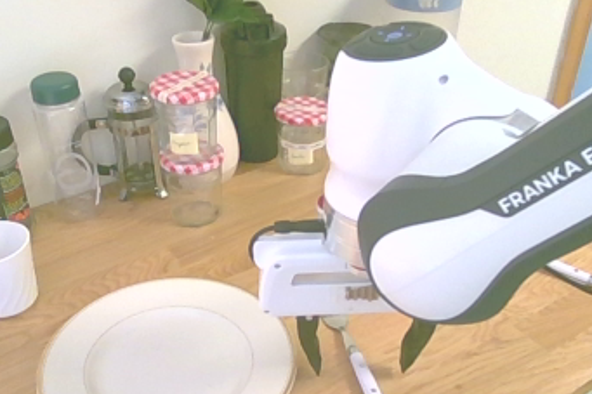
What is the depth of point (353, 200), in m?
0.502
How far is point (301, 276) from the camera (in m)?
0.579
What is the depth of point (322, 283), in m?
0.581
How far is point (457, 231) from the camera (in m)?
0.364
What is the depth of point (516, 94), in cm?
43.8
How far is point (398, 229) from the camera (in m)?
0.383
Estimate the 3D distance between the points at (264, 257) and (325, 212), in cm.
6.9
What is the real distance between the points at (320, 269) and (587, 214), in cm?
26.9
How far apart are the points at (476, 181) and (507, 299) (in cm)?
7.3
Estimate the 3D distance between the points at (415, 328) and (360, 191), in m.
0.192
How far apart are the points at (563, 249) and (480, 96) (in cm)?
13.1
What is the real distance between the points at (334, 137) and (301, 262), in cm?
12.4
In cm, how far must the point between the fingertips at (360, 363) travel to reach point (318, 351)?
5.6
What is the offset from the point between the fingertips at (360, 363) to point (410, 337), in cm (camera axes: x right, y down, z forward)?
4.1, -3.1, -4.5
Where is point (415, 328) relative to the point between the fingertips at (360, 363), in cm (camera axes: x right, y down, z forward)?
4.4, -4.0, -5.3
